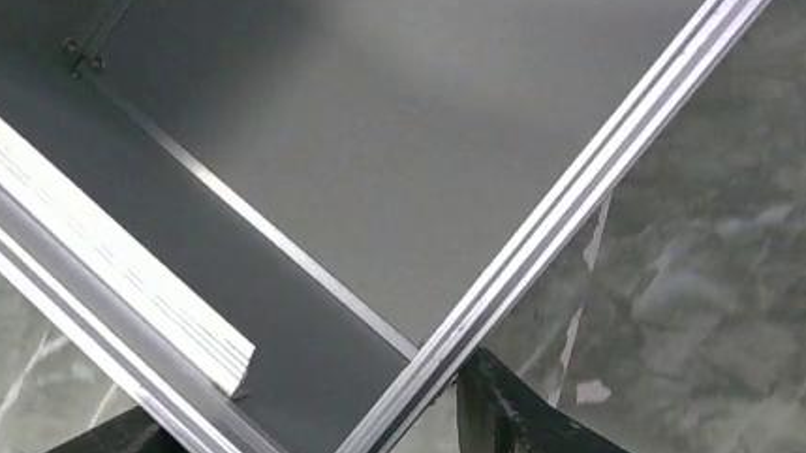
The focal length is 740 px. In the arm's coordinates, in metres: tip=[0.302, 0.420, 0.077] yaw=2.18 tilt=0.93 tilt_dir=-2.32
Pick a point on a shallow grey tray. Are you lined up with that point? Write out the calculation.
Shallow grey tray: pixel (275, 100)
Going straight down, the gripper lands at: (367, 356)
Gap right in the picture ≈ -0.045 m
Gap up in the picture ≈ 0.068 m
Picture right, in the arm's axes = (cos(yaw), sin(yaw)) = (cos(2.18), sin(2.18)) = (-0.572, 0.820)
Picture up, in the arm's axes = (-sin(yaw), cos(yaw)) = (-0.820, -0.572)
Move = gap right · picture right + gap up · picture up = -0.045 · (-0.572, 0.820) + 0.068 · (-0.820, -0.572) = (-0.030, -0.076) m
New position = tip + move = (0.302, 0.420) + (-0.030, -0.076) = (0.272, 0.344) m
Length of the move = √((-0.030)² + (-0.076)²) = 0.082 m
Lined up (within 0.02 m)? 0.082 ≥ 0.02, so no
